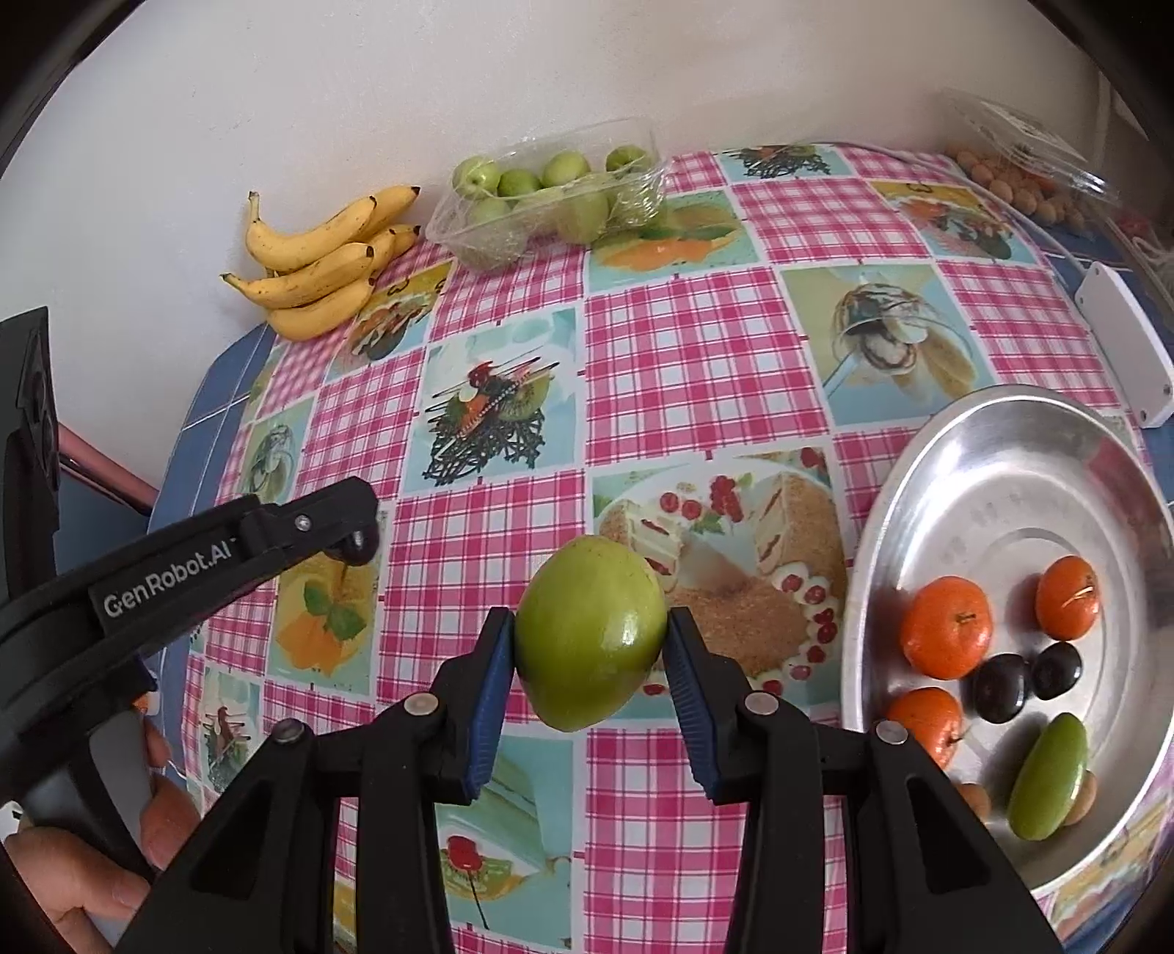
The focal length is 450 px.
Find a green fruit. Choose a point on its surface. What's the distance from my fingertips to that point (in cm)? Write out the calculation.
Where the fingertips would meet: pixel (588, 628), depth ≈ 12.9 cm
Green fruit: pixel (593, 617), depth ≈ 10.2 cm
Ahead = object depth - fingertip depth = 10.2 - 12.9 = -2.7 cm
Right of the fingertips ≈ 0.1 cm
Down from the fingertips ≈ -1.0 cm
Total distance = √(ahead² + right² + down²) = √((-2.7)² + 0.1² + (-1.0)²) = 2.9 cm
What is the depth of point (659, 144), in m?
0.254
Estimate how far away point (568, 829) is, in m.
0.158
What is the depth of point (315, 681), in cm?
22.9
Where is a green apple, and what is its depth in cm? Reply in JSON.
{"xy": [478, 173], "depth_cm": 28.8}
